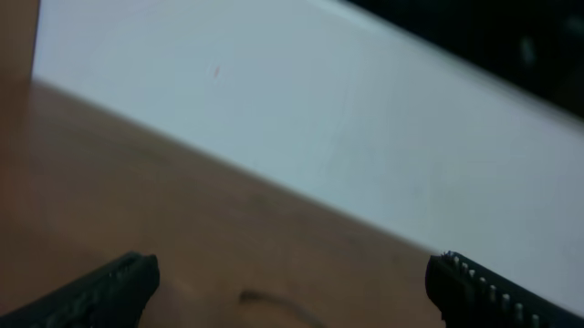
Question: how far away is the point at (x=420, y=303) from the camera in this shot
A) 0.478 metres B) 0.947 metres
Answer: A

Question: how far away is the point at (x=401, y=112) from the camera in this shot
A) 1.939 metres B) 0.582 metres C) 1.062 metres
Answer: B

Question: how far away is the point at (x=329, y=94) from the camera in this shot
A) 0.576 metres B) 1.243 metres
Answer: A

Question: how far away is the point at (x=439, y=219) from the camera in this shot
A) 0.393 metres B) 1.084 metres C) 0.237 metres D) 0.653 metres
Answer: D

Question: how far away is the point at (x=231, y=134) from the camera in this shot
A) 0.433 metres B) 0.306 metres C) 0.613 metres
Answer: C

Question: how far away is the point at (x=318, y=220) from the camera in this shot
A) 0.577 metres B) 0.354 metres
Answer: A

